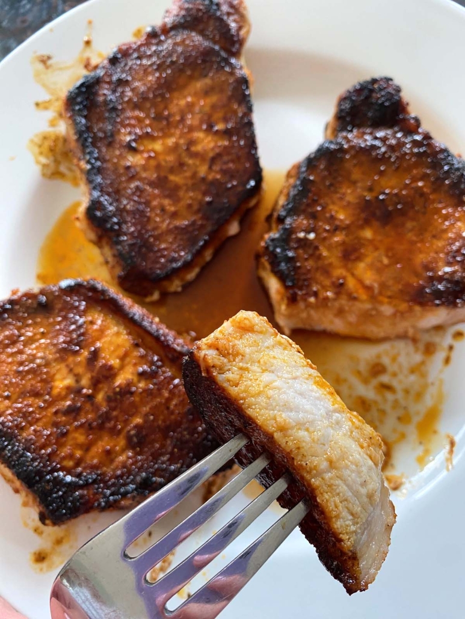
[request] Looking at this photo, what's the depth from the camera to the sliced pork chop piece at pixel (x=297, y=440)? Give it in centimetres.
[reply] about 14.4 centimetres
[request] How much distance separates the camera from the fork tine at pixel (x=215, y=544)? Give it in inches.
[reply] about 5.5 inches
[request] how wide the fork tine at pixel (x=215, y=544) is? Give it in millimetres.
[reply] about 3 millimetres
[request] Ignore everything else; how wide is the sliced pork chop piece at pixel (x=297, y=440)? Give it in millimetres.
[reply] about 25 millimetres
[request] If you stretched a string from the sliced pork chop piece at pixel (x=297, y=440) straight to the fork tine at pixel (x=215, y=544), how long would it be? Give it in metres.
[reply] about 0.026 metres
